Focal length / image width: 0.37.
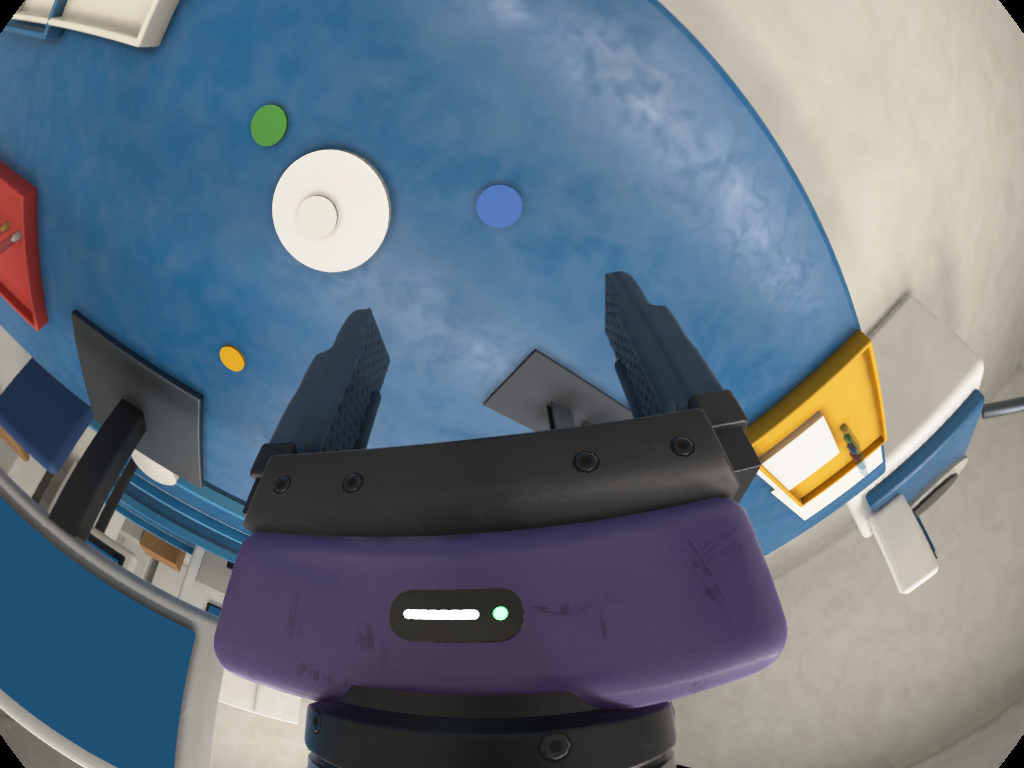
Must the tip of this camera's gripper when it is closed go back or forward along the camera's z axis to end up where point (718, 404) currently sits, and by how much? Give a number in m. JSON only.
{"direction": "back", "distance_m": 0.073}

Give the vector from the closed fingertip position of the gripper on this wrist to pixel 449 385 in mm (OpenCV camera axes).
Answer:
(-64, 29, 284)

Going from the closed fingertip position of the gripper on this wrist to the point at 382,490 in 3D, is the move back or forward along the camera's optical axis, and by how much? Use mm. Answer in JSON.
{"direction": "back", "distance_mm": 88}

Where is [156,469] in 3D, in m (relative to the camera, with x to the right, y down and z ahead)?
(-1.987, 0.478, 1.377)

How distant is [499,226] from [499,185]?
0.038 meters

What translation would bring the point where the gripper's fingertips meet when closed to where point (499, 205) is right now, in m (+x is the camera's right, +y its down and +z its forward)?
(-0.002, -0.127, 0.148)

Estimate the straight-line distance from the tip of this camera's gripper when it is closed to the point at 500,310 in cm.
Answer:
22.7

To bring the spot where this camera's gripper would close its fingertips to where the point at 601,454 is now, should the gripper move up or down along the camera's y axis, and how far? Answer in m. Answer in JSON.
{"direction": "down", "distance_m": 0.039}

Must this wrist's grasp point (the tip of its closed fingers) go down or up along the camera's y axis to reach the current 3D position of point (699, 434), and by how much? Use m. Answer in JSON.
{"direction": "down", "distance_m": 0.037}

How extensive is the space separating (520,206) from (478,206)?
3.6 cm

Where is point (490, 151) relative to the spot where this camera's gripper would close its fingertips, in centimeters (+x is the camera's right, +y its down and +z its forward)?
(-0.9, -16.7, 11.9)

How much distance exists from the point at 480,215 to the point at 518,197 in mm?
37

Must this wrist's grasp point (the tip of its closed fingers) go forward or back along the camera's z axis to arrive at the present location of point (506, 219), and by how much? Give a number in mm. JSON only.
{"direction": "forward", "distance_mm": 157}

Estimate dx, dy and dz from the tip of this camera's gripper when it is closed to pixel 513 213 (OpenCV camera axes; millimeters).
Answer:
(10, -122, 153)

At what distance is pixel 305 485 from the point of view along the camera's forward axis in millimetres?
65

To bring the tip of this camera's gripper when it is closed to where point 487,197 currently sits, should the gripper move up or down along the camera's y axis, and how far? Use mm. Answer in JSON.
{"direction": "up", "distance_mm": 133}

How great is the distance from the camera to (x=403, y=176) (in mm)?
279

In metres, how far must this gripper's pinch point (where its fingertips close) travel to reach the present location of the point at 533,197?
0.202

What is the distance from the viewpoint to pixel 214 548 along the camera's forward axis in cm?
244.5

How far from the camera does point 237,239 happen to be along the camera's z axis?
0.966 feet
